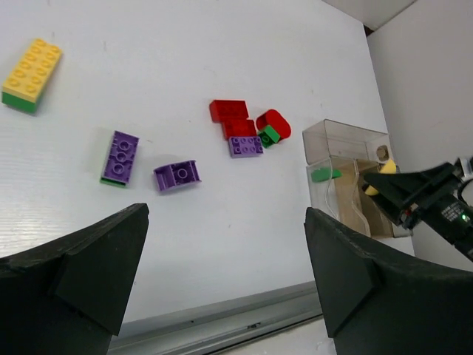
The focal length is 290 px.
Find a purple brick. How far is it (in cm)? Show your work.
Position in the image: (117, 171)
Endpoints: (114, 183), (128, 134)
Span in the image = sqrt((128 - 114)^2 + (183 - 134)^2) = 51 px
Physical span ≈ 6.7 cm
Depth = focal length * physical span / span in the image = 290 * 6.7 / 51 = 38.1 cm
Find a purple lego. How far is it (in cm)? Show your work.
Position in the image: (176, 175)
Endpoints: (174, 163), (179, 186)
Span in the image = sqrt((179 - 174)^2 + (186 - 163)^2) = 24 px
Physical span ≈ 3.3 cm
Depth = focal length * physical span / span in the image = 290 * 3.3 / 24 = 39.9 cm
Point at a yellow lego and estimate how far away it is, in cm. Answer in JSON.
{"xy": [26, 80], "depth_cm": 32.5}
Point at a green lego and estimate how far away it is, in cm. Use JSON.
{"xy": [270, 137], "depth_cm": 51.1}
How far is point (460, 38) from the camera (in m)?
0.702
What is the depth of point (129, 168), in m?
0.373
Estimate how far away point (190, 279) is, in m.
0.408
